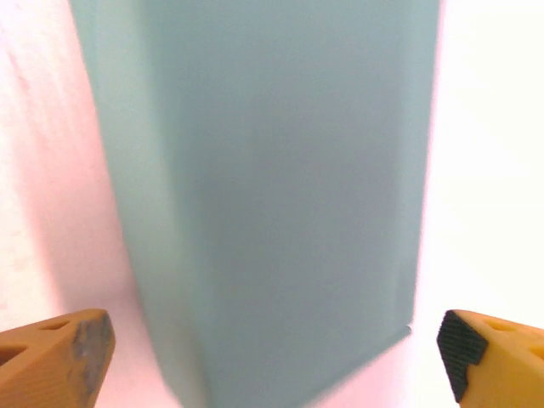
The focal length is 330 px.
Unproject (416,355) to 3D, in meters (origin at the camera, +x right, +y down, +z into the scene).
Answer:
(0.110, 0.117, 0.253)

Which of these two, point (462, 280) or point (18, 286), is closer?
point (18, 286)

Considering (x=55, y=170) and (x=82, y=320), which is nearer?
(x=82, y=320)

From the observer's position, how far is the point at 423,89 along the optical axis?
178mm

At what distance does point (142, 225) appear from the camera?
0.117m

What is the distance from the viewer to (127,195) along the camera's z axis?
0.114m

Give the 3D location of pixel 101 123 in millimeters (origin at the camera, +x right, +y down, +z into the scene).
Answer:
(-56, -26, 106)

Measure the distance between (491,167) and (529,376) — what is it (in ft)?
0.695

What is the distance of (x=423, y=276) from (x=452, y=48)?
0.472 ft

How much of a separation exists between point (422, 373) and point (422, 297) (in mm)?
78

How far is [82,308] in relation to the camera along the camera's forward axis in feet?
0.389

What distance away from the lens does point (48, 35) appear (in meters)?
0.094

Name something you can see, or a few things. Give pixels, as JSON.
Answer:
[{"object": "paper box", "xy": [272, 195]}]

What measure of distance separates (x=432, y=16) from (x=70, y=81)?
0.169 metres

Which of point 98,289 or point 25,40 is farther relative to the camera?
point 98,289

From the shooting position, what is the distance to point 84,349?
0.083 m

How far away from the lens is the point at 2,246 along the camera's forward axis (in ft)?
0.334

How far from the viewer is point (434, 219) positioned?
0.710ft
